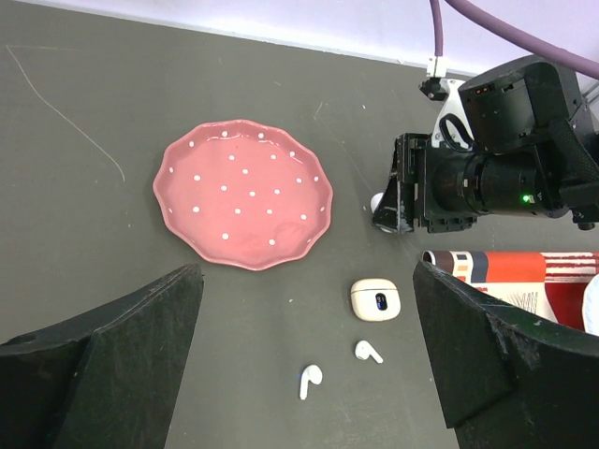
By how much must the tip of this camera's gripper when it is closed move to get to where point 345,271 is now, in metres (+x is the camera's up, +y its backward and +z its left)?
(-0.034, -0.266, -0.046)

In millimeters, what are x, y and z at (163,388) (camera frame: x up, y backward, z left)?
(-50, -111, 43)

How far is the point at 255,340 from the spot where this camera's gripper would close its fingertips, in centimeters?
22.8

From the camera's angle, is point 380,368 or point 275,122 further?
point 275,122

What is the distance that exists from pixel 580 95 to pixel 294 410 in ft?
1.112

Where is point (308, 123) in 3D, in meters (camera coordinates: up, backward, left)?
(0.142, -0.513, -0.006)

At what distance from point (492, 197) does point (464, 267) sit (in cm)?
16.9

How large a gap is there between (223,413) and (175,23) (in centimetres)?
54.0

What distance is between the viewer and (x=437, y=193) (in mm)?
353

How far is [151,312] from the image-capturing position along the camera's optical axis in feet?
0.335

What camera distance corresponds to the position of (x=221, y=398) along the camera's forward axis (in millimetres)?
321

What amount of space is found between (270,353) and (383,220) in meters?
0.194

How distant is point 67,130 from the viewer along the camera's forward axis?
16.01 inches

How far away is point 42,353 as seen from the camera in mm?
62

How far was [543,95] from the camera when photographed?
24.3cm

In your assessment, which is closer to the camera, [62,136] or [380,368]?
[380,368]

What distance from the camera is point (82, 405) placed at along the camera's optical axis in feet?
0.236

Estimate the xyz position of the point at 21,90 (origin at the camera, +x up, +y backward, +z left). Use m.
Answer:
(0.155, -0.415, 0.325)

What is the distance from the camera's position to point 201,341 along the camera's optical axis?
1.111 feet

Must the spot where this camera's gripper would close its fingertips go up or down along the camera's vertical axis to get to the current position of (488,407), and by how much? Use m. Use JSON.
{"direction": "down", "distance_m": 0.025}

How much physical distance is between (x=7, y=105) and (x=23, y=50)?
0.300 feet

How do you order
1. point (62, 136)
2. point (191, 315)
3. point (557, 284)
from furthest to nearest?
point (557, 284), point (62, 136), point (191, 315)

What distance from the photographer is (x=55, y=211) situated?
1.179ft

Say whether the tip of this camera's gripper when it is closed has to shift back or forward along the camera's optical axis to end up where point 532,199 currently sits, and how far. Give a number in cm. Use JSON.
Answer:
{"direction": "forward", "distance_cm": 12.1}

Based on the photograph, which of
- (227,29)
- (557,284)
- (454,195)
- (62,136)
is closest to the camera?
(454,195)

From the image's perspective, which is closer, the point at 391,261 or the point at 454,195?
the point at 454,195

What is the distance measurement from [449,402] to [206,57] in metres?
0.540
